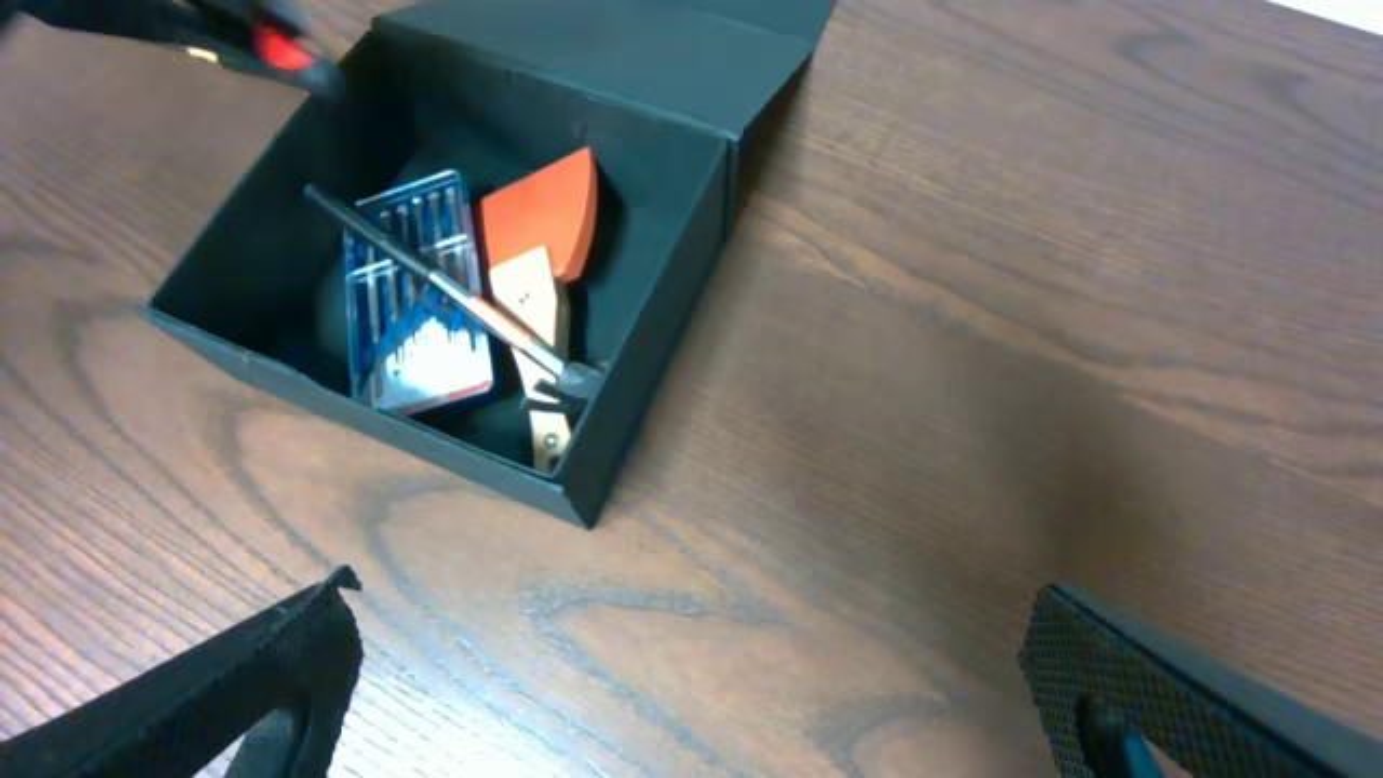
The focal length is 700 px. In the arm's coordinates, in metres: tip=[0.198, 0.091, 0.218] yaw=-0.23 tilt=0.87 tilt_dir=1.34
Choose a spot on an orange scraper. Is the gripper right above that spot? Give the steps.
Orange scraper: pixel (541, 212)
Where the gripper would land: (686, 696)
Error right in the image ≈ -0.077 m
Error up in the image ≈ 0.226 m
Image right, in the arm's axes = (cos(yaw), sin(yaw)) = (cos(-0.23), sin(-0.23)) = (0.974, -0.228)
Image up, in the arm's axes = (-sin(yaw), cos(yaw)) = (0.228, 0.974)
Move = error right × image right + error up × image up = -0.077 × (0.974, -0.228) + 0.226 × (0.228, 0.974) = (-0.023, 0.238) m
Goal = tip + move = (0.198, 0.091) + (-0.023, 0.238) = (0.175, 0.329) m
Distance to move = √((-0.023)² + 0.238²) = 0.239 m
Lined up (within 0.02 m)? 0.239 ≥ 0.02, so no
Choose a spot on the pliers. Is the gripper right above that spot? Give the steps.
Pliers: pixel (247, 33)
Where the gripper would land: (686, 696)
Error right in the image ≈ -0.163 m
Error up in the image ≈ 0.217 m
Image right, in the arm's axes = (cos(yaw), sin(yaw)) = (cos(-0.23), sin(-0.23)) = (0.974, -0.228)
Image up, in the arm's axes = (-sin(yaw), cos(yaw)) = (0.228, 0.974)
Move = error right × image right + error up × image up = -0.163 × (0.974, -0.228) + 0.217 × (0.228, 0.974) = (-0.109, 0.249) m
Goal = tip + move = (0.198, 0.091) + (-0.109, 0.249) = (0.089, 0.340) m
Distance to move = √((-0.109)² + 0.249²) = 0.272 m
Lined up (within 0.02 m)? 0.272 ≥ 0.02, so no
